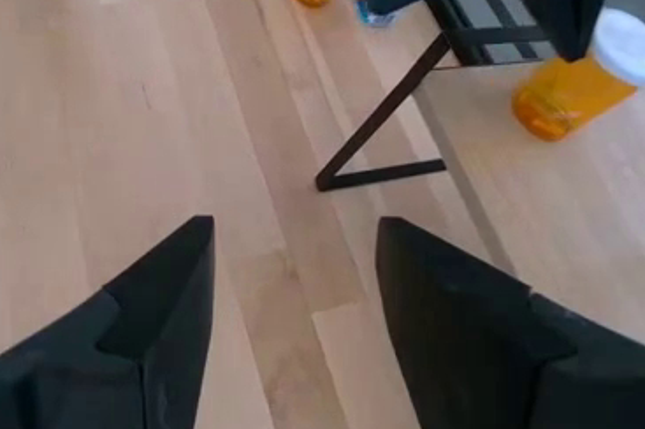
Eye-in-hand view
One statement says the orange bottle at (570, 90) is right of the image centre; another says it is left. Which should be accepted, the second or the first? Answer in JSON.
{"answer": "the first"}
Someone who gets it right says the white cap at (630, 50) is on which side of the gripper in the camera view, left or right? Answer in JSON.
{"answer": "right"}
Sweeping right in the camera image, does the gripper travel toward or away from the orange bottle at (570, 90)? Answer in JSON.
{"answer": "toward"}
